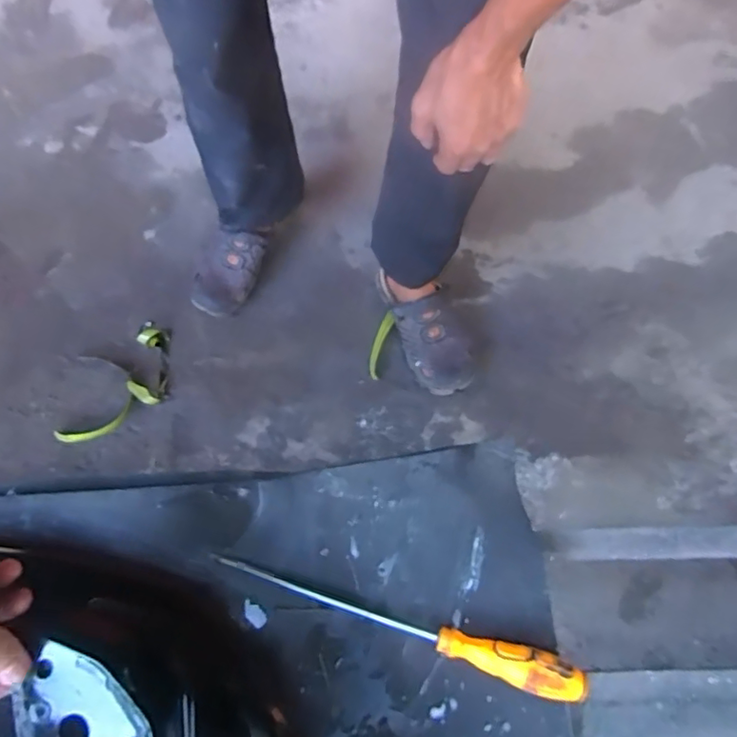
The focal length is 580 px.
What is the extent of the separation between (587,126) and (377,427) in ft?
2.61

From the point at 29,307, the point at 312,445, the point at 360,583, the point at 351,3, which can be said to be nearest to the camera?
the point at 360,583

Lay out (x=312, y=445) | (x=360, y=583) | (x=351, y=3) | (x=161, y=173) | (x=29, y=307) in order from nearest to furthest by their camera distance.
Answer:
(x=360, y=583), (x=312, y=445), (x=29, y=307), (x=161, y=173), (x=351, y=3)

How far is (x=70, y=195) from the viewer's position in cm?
105.7

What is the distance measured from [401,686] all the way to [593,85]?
1.25 metres

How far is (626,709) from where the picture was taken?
43.7cm

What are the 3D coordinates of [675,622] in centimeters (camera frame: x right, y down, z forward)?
(42.6, 35.2, 80.0)

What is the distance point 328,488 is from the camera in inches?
18.98

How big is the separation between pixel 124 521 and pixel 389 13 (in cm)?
115.1

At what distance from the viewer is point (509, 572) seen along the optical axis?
464 mm

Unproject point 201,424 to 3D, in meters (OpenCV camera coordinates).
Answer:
(-0.264, 0.088, 0.910)

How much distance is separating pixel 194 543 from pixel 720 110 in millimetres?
1338

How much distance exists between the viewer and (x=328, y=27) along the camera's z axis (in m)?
1.25

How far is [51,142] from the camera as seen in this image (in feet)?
3.65

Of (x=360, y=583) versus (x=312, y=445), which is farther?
(x=312, y=445)

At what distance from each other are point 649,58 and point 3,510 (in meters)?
1.45

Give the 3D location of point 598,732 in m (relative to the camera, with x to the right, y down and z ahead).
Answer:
(0.172, 0.273, 0.431)

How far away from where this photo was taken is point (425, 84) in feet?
1.80

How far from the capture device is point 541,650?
42.4cm

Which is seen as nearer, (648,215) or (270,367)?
(270,367)

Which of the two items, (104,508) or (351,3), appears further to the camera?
(351,3)

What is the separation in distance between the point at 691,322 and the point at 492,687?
77.9 centimetres

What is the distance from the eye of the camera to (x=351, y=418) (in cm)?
91.7
